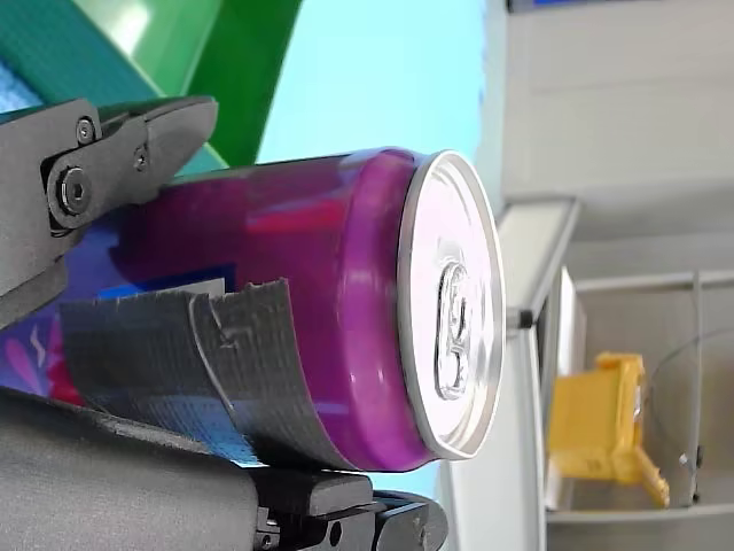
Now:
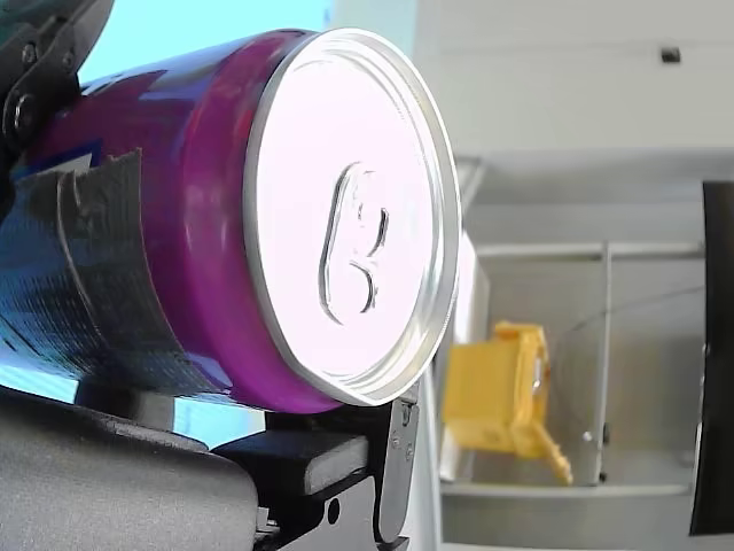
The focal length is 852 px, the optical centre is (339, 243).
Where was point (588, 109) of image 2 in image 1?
[674, 141]
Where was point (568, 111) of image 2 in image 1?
[655, 145]
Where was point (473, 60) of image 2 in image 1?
[562, 98]
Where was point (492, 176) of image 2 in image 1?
[587, 212]
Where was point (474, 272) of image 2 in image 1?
[572, 306]
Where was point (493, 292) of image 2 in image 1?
[592, 325]
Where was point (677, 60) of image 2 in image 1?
out of view
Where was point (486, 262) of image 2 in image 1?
[584, 296]
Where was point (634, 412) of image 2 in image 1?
[724, 434]
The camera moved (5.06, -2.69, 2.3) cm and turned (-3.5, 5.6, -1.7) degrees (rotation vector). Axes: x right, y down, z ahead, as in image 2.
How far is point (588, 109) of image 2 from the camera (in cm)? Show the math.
In image 1: (674, 141)
Lens distortion: too large to triangulate
Depth ~ 214.2 cm
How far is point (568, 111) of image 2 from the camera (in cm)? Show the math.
In image 1: (655, 145)
Lens distortion: too large to triangulate
Depth ~ 216.8 cm
